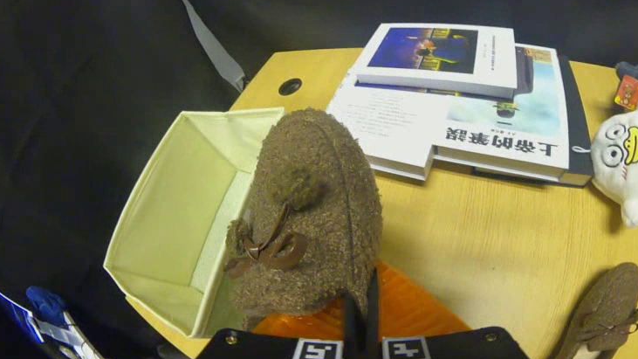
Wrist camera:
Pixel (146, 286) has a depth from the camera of 11.8 in.
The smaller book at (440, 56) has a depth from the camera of 13.4 in.
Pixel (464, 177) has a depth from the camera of 13.5 in.
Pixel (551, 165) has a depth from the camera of 9.1 in.
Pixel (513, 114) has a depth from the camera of 10.9 in.
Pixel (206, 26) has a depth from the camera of 30.2 in.
